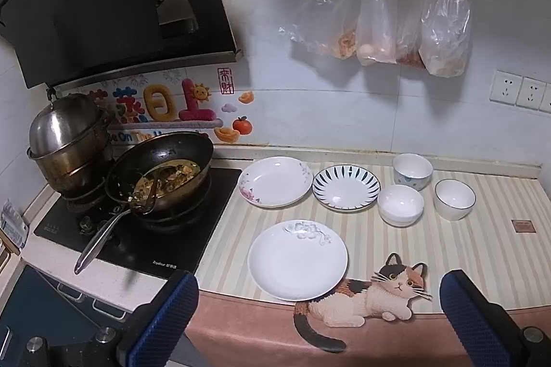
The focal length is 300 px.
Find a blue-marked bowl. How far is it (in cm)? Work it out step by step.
Position in the image: (412, 170)
Endpoints: (392, 163), (431, 177)
Apparent size = √((431 − 392)² + (177 − 163)²) = 41 px
True size ≈ 12.3 cm
Depth = focal length × true size / apparent size = 300 × 12.3 / 41 = 90.0 cm
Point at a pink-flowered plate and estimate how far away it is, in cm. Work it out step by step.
Position in the image: (275, 182)
Endpoints: (237, 182), (312, 182)
Apparent size = 312 − 237 = 75 px
True size ≈ 22.0 cm
Depth = focal length × true size / apparent size = 300 × 22.0 / 75 = 88.0 cm
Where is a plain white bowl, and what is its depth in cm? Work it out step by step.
Position in the image: (400, 204)
Endpoints: (376, 201), (423, 210)
Apparent size = √((423 − 376)² + (210 − 201)²) = 48 px
True size ≈ 12.6 cm
Depth = focal length × true size / apparent size = 300 × 12.6 / 48 = 78.8 cm
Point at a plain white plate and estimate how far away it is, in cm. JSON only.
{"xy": [298, 259], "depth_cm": 66.6}
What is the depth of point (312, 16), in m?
0.584
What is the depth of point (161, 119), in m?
0.908
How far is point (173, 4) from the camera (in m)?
0.554
